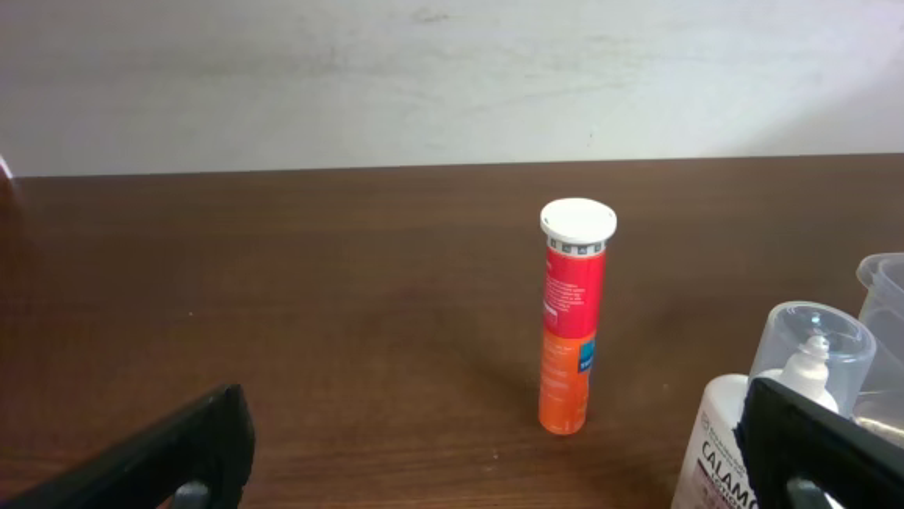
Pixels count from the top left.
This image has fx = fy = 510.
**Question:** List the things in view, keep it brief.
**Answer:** Red and orange tube, white bottle, clear plastic containers, brown table, black gripper fingers

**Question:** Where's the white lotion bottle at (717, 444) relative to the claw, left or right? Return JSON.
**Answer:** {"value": "right"}

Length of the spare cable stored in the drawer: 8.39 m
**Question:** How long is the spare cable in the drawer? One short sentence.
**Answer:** The spare cable is 8.39 m long.

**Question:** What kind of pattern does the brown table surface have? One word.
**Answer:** Woodgrain

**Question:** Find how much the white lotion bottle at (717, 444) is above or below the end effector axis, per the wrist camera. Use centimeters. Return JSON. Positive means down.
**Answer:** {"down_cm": 9.0}

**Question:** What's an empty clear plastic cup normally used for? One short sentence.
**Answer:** It's normally used for holding drinks or other liquids.

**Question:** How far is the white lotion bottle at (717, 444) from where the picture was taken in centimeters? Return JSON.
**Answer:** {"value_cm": 19.7}

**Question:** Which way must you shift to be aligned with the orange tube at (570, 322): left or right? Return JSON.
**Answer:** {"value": "right"}

